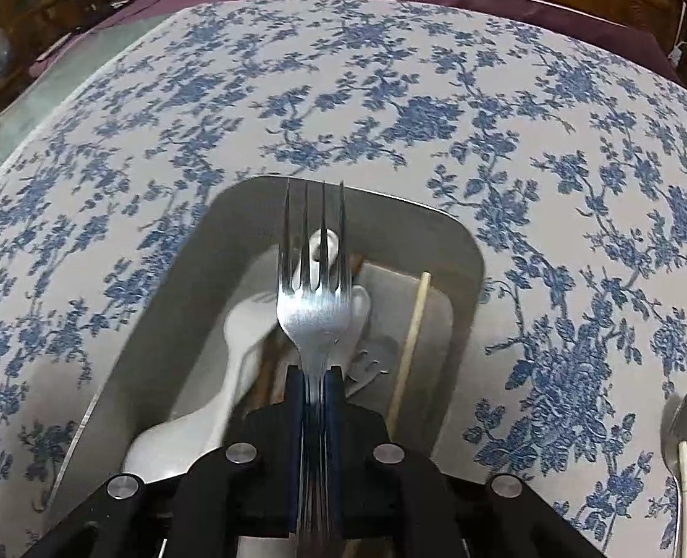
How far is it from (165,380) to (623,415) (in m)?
0.231

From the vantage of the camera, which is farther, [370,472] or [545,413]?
[545,413]

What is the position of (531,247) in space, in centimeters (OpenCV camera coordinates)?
(10.9, -1.8, 20.2)

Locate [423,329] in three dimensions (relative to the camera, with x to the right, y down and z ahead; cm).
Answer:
(3.9, 2.4, 18.1)

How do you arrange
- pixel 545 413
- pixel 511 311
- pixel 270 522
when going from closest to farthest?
1. pixel 270 522
2. pixel 545 413
3. pixel 511 311

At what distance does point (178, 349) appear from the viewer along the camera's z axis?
16.6 cm

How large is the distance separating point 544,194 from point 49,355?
342 mm

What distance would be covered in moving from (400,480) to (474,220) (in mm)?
176

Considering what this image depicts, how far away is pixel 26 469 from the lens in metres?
0.151

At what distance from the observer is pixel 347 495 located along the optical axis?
0.070 meters

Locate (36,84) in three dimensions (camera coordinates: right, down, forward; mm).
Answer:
(-590, -389, 488)

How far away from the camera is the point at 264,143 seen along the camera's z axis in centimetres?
26.7

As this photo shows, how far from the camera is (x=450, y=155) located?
0.244m

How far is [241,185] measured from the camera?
0.170m

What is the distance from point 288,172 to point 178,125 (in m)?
0.136

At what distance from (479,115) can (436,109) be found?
34 mm

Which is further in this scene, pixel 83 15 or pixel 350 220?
pixel 83 15

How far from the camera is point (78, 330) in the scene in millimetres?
199

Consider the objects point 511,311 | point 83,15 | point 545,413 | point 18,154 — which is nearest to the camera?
point 545,413

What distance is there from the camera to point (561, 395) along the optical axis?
15.9 centimetres

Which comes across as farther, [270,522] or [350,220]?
[350,220]

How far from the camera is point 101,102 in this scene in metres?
0.358

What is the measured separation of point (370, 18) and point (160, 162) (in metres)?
0.307
